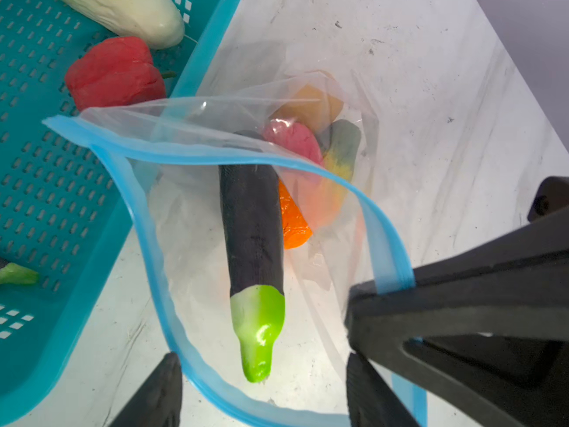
Which way should the red pepper at (x=115, y=71) slide to reach the farther side edge of the photo, right or left? Return JSON. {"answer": "right"}
Suppose a coordinate system puts the dark eggplant at a higher x than the red pepper at (x=115, y=71). Toward which image side, right or left, does x increase? Return JSON. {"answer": "right"}
Were the photo printed and hung upside down on a wall, which of the dark eggplant or the red pepper at (x=115, y=71) would be seen nearer the ceiling? Return JSON. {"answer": "the dark eggplant"}
